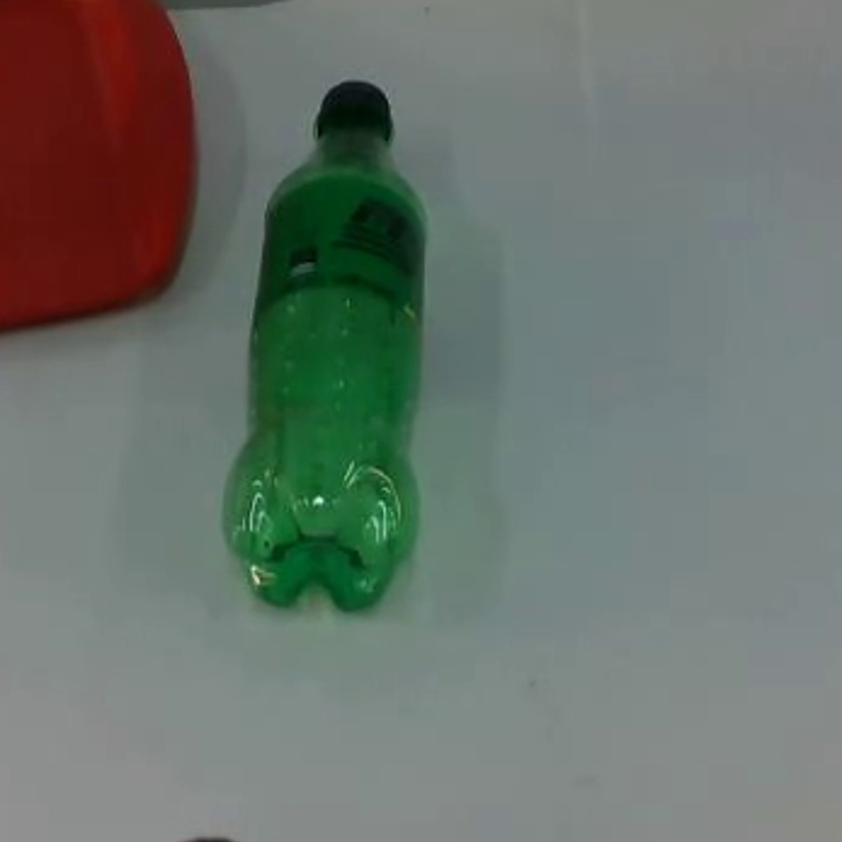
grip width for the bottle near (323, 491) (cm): 6
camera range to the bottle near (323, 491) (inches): 18
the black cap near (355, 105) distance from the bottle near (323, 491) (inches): 8
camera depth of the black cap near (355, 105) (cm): 59
